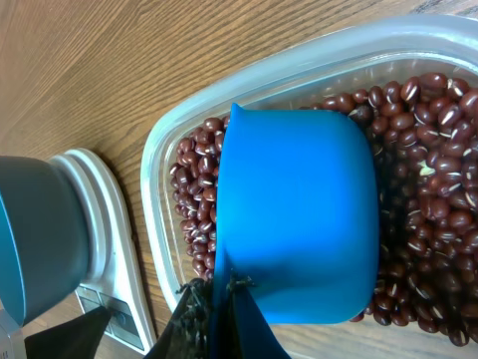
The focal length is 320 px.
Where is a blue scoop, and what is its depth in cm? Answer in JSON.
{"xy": [297, 204], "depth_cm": 8.9}
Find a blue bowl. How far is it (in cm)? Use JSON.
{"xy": [27, 207], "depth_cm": 25.8}
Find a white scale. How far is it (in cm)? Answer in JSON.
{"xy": [112, 288], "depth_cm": 33.6}
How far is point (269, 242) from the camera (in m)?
0.09
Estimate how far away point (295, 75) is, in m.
0.10
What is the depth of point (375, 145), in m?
0.11
